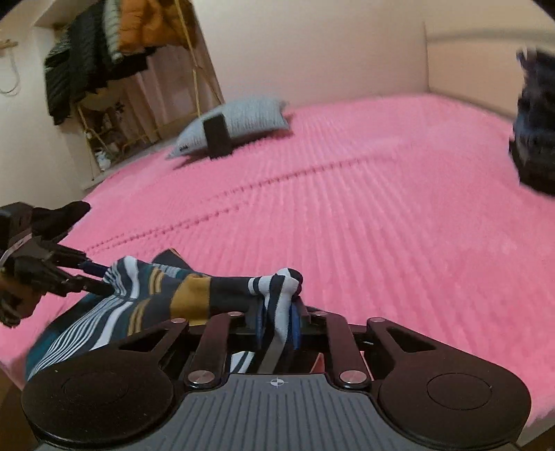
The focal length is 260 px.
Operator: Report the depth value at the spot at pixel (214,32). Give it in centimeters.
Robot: around 108.8 cm
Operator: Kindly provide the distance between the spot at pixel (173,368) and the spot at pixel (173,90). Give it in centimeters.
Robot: around 231.6 cm
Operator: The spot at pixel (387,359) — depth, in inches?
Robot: around 2.5 in
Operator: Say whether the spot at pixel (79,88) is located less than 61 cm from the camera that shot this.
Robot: no
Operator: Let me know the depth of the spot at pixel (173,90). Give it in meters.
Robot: around 1.797 m
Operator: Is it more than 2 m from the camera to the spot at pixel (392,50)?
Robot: no
